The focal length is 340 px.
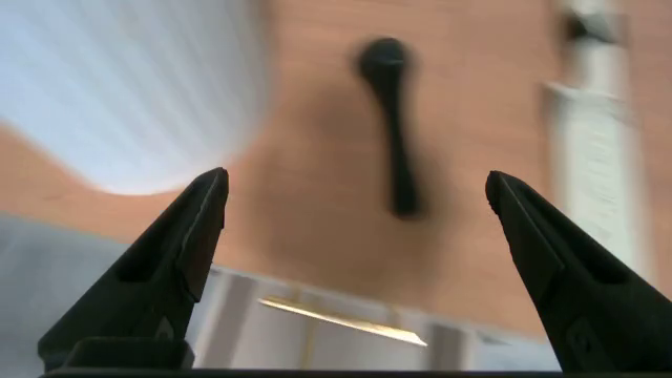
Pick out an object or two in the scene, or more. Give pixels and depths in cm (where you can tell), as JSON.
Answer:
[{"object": "spoon", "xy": [389, 116], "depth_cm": 28.4}, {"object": "knife", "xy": [599, 137], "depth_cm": 26.5}, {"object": "holder", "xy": [137, 84]}]

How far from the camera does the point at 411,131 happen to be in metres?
0.28

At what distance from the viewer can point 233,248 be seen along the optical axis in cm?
23.8

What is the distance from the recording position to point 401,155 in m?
0.27

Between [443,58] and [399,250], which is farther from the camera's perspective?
[443,58]

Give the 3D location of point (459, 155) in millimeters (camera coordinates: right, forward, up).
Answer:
(99, 269, 26)

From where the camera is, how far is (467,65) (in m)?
0.32

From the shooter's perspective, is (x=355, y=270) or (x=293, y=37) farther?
(x=293, y=37)

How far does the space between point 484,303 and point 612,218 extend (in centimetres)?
11.0

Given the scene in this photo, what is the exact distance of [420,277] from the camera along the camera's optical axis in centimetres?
23.0

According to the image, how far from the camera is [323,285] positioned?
8.99 inches

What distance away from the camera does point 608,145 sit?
10.24 inches

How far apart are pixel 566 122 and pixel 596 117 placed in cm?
2.1

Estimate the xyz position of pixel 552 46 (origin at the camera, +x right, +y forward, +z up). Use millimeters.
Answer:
(212, 328, 137)

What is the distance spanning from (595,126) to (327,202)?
22.2 centimetres

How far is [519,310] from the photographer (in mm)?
223

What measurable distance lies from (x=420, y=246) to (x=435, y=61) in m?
0.18
